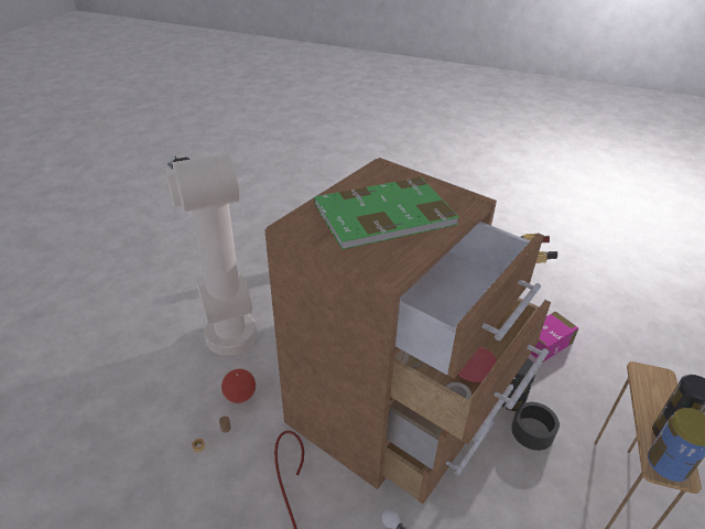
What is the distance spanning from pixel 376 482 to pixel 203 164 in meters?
0.736

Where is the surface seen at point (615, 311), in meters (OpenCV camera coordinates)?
(0.759, 0.135, 1.562)

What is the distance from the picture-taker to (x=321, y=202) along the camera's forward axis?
3.122 feet

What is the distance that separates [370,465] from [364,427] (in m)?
0.114

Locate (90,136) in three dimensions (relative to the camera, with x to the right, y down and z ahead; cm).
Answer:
(-115.4, -56.6, 238.4)

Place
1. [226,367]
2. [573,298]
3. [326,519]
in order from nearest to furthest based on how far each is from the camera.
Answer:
[326,519] → [226,367] → [573,298]

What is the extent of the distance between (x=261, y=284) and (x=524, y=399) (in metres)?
0.808

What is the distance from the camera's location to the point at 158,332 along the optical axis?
1.465m

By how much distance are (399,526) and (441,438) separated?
0.242 meters

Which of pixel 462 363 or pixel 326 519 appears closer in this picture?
pixel 462 363

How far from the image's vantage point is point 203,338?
4.753 feet

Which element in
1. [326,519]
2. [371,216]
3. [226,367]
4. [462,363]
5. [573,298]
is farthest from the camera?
[573,298]

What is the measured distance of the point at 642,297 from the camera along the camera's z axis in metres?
1.612

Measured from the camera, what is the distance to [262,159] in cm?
224.5

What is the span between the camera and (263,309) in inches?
60.74

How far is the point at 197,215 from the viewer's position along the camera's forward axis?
3.750 ft

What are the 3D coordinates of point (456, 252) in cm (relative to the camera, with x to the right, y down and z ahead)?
(20.7, -2.3, 107.4)

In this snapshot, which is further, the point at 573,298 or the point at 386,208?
the point at 573,298

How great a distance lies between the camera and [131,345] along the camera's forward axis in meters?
1.426

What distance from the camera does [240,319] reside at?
139.0 cm

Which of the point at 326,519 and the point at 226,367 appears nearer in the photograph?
the point at 326,519

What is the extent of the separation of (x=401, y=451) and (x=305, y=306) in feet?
1.455

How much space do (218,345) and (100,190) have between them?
3.313 feet
